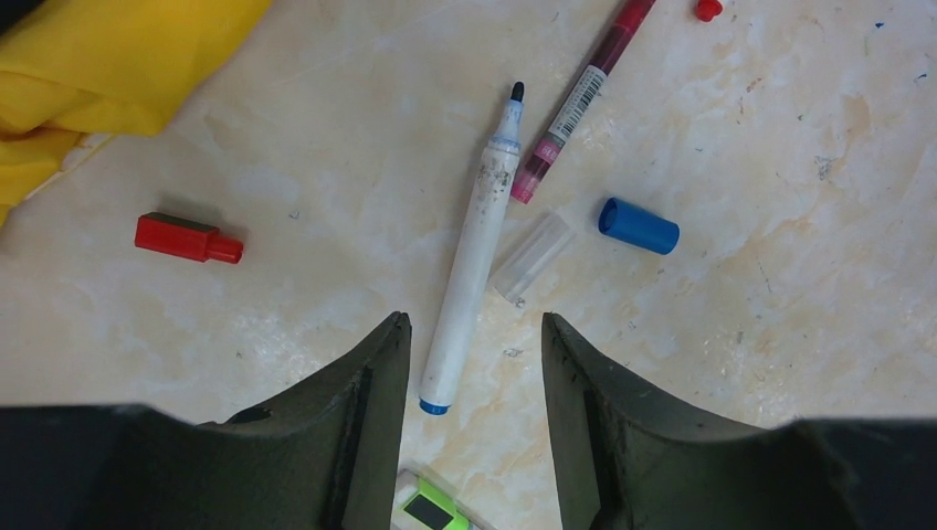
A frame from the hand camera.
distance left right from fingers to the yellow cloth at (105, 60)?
Left 10.6 centimeters.
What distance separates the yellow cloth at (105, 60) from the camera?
Around 13.5 centimeters.
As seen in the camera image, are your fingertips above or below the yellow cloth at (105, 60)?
Below.
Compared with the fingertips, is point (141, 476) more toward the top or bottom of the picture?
Bottom.
